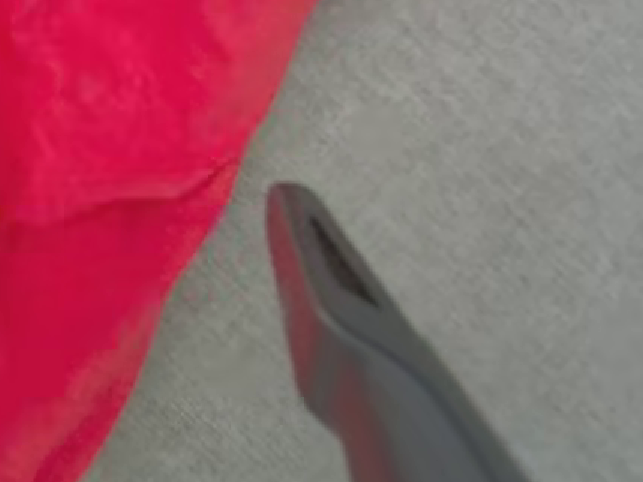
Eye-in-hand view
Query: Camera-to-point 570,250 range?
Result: 9.5 inches
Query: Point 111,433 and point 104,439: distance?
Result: 0.6 inches
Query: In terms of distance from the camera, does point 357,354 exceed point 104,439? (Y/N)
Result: N
